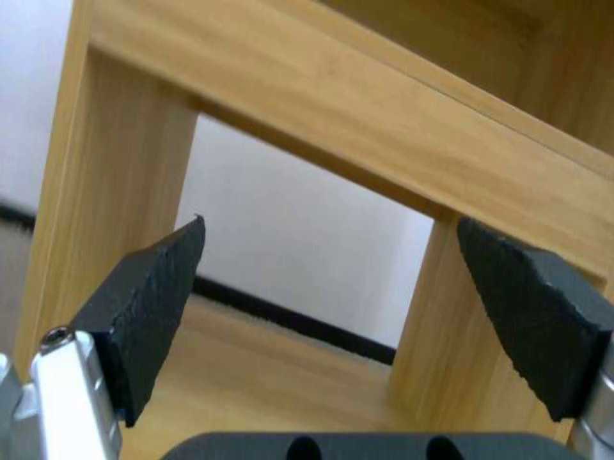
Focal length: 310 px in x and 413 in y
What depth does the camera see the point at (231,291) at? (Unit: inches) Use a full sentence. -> The estimated depth of the point at (231,291) from the camera is 37.0 in.
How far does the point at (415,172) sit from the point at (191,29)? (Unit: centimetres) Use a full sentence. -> From the point at (191,29) to the point at (415,172) it is 21.8 cm.
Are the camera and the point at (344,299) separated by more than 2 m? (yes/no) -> No
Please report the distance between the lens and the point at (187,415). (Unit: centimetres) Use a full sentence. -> The point at (187,415) appears at a camera distance of 40.8 cm.
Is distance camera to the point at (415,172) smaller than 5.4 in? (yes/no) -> No
